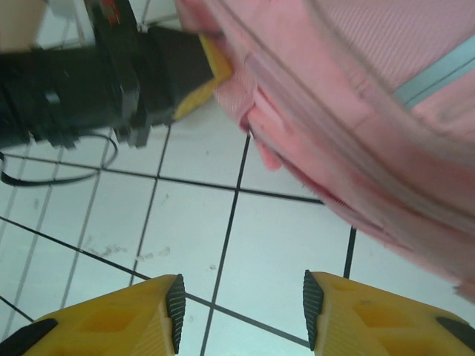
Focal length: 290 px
### left or right to line up w/ the bag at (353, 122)?
right

### How much approach distance remains between the fingertips and the bag?
2.9 inches

